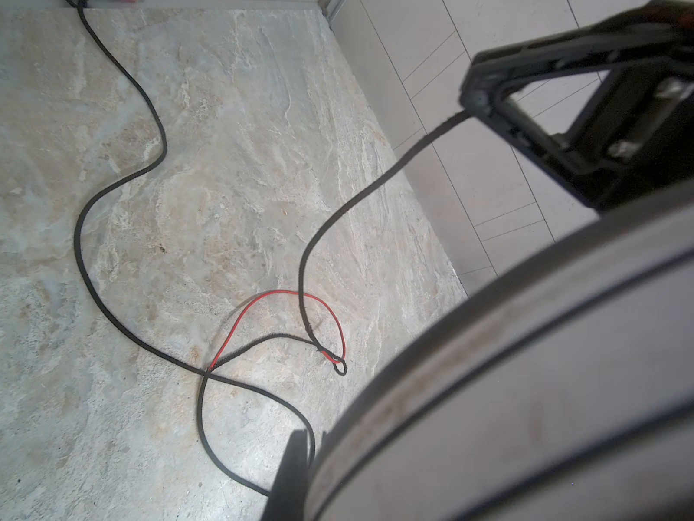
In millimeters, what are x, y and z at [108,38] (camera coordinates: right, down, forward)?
(-285, -247, 325)

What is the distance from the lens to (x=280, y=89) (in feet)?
1.601

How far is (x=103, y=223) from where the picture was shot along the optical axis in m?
0.272

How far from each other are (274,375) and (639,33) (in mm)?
369

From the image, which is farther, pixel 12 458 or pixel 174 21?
pixel 174 21

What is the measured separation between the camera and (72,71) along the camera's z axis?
28.9 cm

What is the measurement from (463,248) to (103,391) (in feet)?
2.410

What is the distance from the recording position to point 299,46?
547mm

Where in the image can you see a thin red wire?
(279, 291)

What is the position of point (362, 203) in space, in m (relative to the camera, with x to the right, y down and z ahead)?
(0.024, -0.096, 0.554)

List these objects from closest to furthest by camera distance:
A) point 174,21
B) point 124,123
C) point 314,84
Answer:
point 124,123 → point 174,21 → point 314,84

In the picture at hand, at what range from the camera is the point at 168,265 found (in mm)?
304

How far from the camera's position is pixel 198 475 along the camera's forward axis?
10.69 inches

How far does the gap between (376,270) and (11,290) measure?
1.520ft

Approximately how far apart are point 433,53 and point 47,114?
62.8cm

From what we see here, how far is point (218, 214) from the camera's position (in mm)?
359

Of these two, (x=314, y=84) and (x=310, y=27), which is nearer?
(x=314, y=84)

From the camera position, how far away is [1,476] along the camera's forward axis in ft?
0.600
